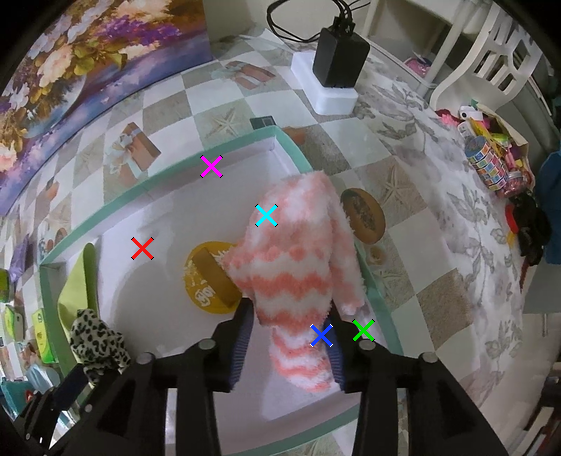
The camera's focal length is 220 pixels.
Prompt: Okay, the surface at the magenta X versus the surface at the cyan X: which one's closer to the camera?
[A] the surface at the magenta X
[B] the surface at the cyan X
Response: [B] the surface at the cyan X

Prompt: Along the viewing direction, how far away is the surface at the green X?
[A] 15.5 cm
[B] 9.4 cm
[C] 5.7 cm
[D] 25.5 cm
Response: [A] 15.5 cm

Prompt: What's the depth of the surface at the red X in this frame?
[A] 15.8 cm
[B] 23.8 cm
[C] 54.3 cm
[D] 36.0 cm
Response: [A] 15.8 cm

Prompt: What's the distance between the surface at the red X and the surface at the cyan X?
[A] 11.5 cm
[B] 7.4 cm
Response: [A] 11.5 cm

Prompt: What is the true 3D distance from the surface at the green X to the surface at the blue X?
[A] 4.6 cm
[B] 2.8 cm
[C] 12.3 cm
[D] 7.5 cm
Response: [D] 7.5 cm

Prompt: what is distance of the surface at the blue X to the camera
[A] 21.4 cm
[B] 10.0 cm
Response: [B] 10.0 cm

